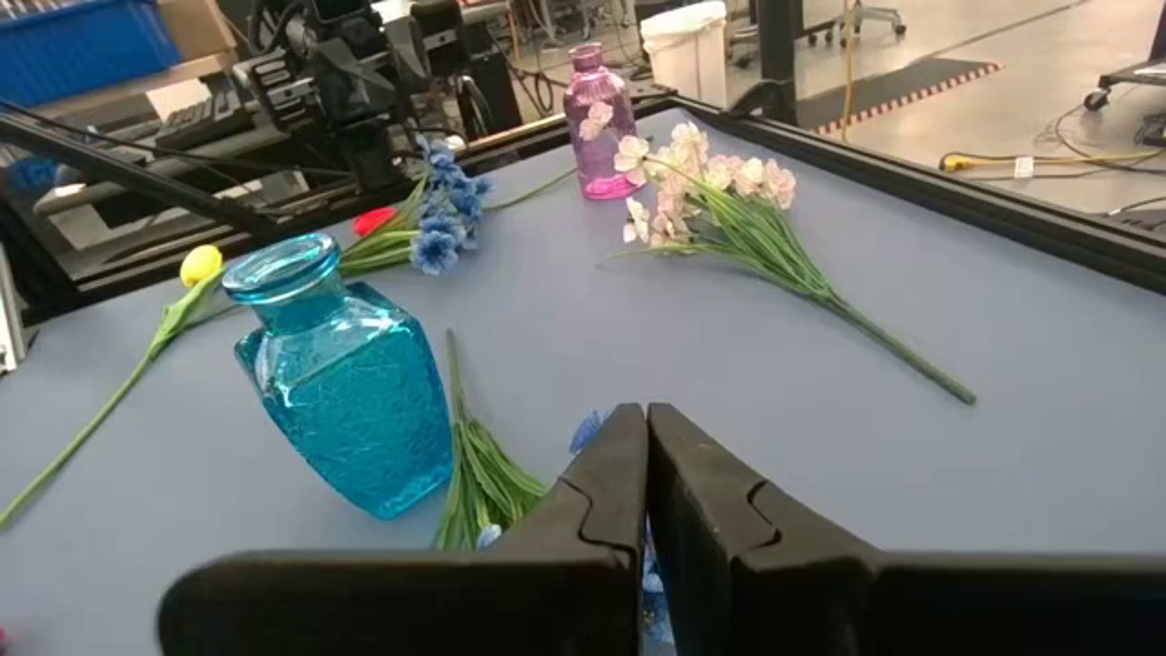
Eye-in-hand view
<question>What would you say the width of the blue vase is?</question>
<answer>7 cm</answer>
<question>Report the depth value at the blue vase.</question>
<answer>24 cm</answer>
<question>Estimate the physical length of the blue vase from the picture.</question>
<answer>14 cm</answer>
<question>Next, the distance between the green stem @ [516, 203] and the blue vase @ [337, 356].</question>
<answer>42 cm</answer>
